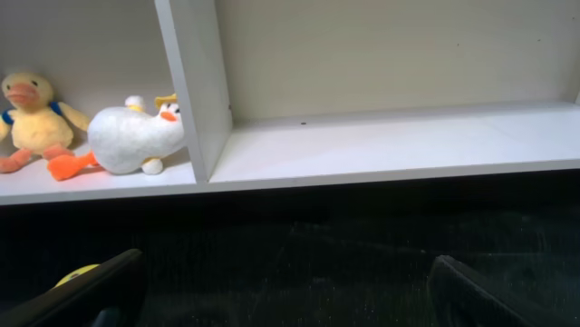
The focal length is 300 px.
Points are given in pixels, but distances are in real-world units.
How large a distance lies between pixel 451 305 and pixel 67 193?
369 mm

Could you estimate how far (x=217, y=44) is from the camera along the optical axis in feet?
1.344

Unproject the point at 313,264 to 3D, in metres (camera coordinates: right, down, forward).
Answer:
(0.026, 0.104, 0.314)

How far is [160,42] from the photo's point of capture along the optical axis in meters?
0.409

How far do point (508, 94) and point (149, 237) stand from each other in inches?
23.22

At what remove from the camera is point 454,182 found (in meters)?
0.414

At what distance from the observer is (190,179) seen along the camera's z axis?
323 millimetres

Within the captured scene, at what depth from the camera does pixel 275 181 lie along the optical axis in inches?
12.59

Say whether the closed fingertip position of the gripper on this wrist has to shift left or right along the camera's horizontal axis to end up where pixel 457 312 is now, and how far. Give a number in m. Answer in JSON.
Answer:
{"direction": "right", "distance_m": 0.046}

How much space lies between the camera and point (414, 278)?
28.7 centimetres

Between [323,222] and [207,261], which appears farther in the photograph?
[323,222]

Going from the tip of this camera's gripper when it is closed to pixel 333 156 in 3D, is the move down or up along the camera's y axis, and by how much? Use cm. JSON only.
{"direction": "up", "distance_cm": 4.2}

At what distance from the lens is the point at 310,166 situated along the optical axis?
336 mm

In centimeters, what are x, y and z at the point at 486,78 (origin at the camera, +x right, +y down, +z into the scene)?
(31.7, -14.1, 47.2)

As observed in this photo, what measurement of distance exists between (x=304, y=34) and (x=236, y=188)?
256 mm

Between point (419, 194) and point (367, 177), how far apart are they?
0.407 feet

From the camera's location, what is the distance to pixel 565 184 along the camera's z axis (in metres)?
0.389

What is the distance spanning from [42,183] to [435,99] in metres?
0.558

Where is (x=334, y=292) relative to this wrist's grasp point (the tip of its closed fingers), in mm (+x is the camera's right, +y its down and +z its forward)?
(44, 89, 182)

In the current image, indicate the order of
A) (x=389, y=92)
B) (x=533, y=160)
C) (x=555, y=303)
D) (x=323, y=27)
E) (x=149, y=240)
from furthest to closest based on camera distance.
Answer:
(x=389, y=92) → (x=323, y=27) → (x=149, y=240) → (x=533, y=160) → (x=555, y=303)

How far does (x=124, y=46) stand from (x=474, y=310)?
47.4 cm

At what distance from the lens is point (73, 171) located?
1.121 feet

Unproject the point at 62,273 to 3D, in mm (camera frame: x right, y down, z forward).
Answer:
(-258, 123, 337)

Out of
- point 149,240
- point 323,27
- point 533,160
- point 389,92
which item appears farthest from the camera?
point 389,92

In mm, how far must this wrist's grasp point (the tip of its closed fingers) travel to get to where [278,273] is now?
223

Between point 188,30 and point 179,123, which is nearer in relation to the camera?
point 188,30

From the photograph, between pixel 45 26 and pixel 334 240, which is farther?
pixel 45 26
